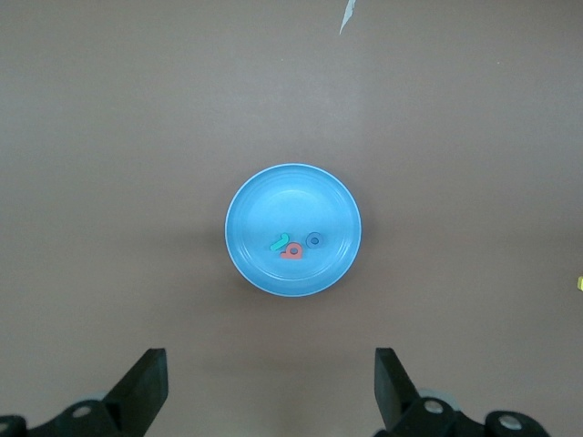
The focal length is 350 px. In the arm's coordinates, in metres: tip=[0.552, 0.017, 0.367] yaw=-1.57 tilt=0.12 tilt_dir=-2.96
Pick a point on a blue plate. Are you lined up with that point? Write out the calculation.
Blue plate: at (292, 223)
Going straight down, the gripper lands at: (281, 213)
Offset right in the picture ~ 0.016 m
Offset up in the picture ~ -0.015 m
Picture right, in the arm's axes = (cos(yaw), sin(yaw)) = (cos(-1.57), sin(-1.57)) = (0.001, -1.000)
Picture up, in the arm's axes = (-sin(yaw), cos(yaw)) = (1.000, 0.001)
Move = offset right * picture right + offset up * picture up = 0.016 * (0.001, -1.000) + (-0.015) * (1.000, 0.001) = (-0.015, -0.016) m
Target = tip + move = (0.552, 0.017) + (-0.015, -0.016) = (0.537, 0.001) m
Distance to move = sqrt((-0.015)**2 + (-0.016)**2) = 0.022 m
Lined up (within 0.02 m)? 0.022 >= 0.02, so no
